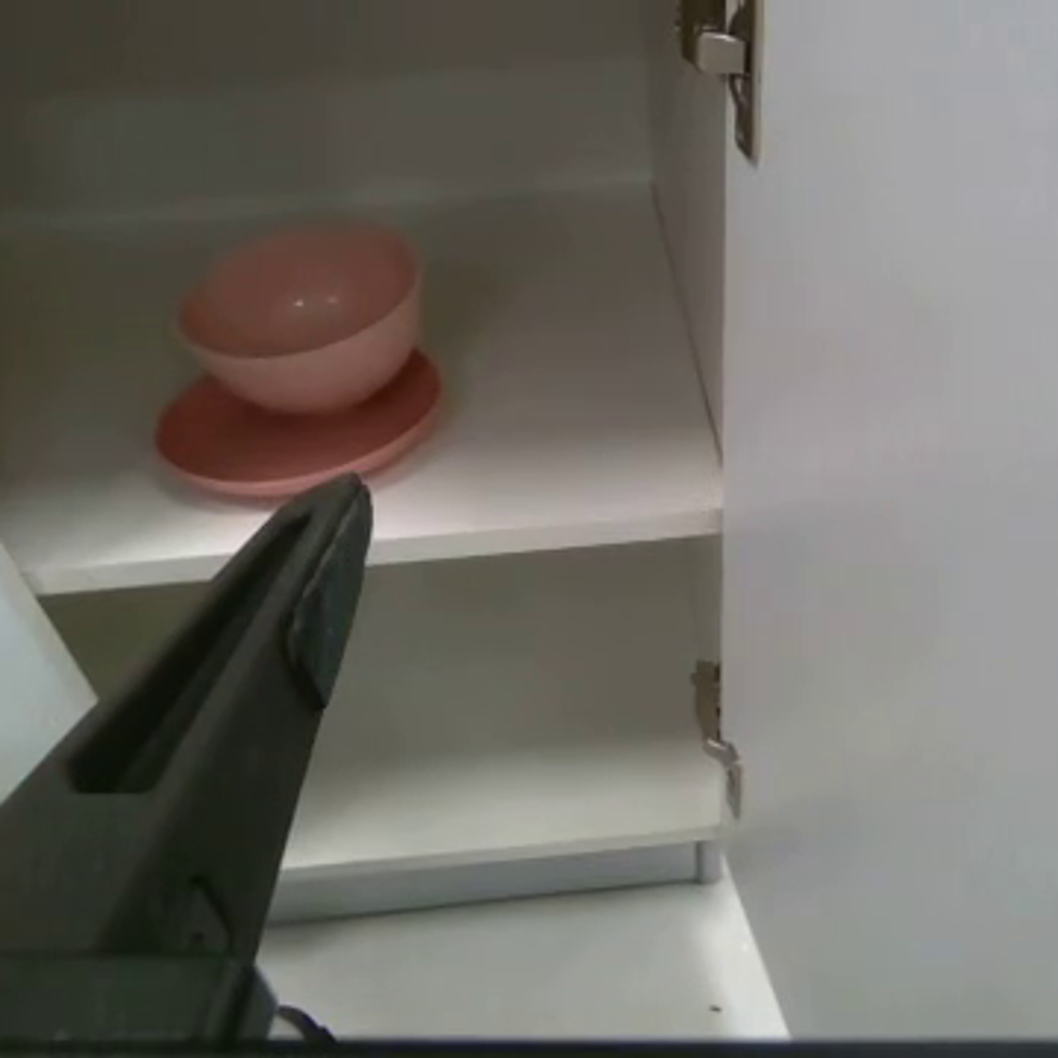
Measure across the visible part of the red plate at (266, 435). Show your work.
Actual size ≈ 16.2 cm
Endpoints: (157, 449), (437, 415)
Size in pixels = √((437 - 157)² + (449 - 415)²) = 282 px
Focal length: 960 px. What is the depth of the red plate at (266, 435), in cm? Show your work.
Depth = focal length × actual size / size in pixels = 960 × 16.2 / 282 = 55.1 cm
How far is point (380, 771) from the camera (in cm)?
72.6
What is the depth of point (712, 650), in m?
0.651
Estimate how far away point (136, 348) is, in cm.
65.6
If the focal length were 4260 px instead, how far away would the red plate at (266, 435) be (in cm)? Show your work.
Depth = focal length × actual size / size in pixels = 4260 × 16.2 / 282 = 244.7 cm
